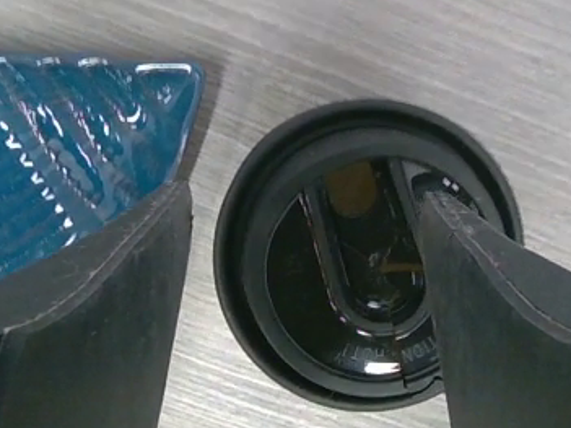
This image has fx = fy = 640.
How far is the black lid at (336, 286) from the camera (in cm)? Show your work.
Actual size ≈ 8.8 cm
Edge pixels: (283, 385), (429, 113)
Apparent size = √((429 - 283)² + (385 - 113)²) = 309 px
Depth = focal length × actual size / apparent size = 640 × 8.8 / 309 = 18.2 cm
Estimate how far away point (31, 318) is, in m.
0.072
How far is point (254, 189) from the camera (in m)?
0.178
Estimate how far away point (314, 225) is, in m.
0.179
